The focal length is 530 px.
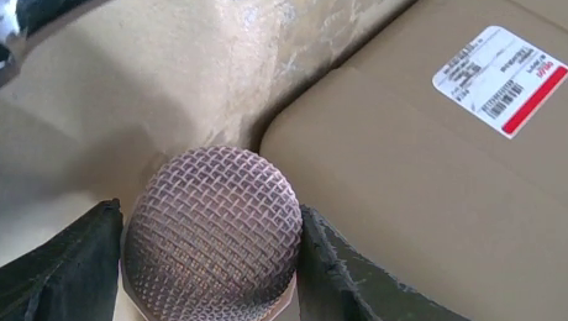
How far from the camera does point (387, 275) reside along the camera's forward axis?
0.325 ft

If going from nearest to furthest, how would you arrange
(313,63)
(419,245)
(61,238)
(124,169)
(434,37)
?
(61,238) < (124,169) < (419,245) < (313,63) < (434,37)

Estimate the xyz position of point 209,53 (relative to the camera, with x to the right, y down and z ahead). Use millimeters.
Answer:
(-22, -32, 154)

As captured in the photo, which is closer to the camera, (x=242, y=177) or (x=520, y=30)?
(x=242, y=177)

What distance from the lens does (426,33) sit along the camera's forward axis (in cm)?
24.6

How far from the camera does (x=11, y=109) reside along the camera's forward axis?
0.106 m

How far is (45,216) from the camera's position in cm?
14.1

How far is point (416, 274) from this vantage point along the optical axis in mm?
186

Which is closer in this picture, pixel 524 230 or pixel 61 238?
pixel 61 238

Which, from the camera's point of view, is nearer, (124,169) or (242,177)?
(242,177)

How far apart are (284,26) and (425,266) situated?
0.094 m

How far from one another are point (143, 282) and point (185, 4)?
6.8 centimetres

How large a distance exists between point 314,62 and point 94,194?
0.112m

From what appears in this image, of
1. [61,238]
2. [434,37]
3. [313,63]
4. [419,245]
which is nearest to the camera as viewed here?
[61,238]

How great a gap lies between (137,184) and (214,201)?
0.059 m

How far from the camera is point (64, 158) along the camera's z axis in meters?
0.131

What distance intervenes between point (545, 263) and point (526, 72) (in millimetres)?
91

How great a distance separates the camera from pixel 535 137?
0.216 m

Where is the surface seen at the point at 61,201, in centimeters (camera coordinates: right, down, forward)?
(-6.2, 1.1, 14.2)

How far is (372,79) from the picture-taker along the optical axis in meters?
0.228

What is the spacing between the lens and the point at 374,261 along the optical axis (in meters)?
0.195

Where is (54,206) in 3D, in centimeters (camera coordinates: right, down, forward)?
(-6.3, 1.3, 14.2)

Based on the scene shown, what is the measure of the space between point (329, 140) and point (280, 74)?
0.032m
